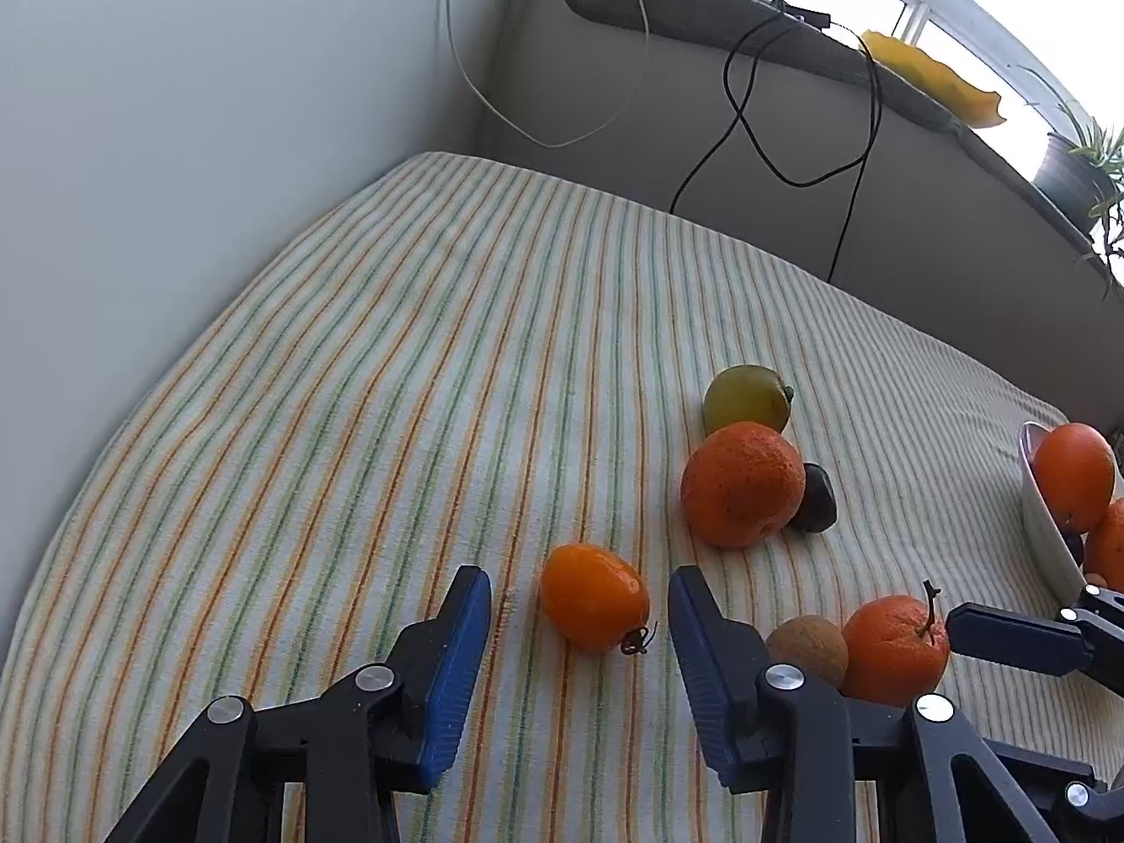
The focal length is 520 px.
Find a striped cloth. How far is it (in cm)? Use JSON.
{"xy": [423, 360], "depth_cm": 17.6}
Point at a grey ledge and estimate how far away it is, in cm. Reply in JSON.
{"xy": [703, 11], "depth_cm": 34.7}
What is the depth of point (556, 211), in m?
0.279
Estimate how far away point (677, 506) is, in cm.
16.5
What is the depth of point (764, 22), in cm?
34.3
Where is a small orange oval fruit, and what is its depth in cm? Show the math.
Position in the image: (593, 597)
Endpoints: (538, 594), (649, 601)
Size in the image = sqrt((649 - 538)**2 + (601 - 594)**2) = 111 px
True size ~ 2.7 cm
Depth = focal length * true size / size in the image = 520 * 2.7 / 111 = 12.6 cm
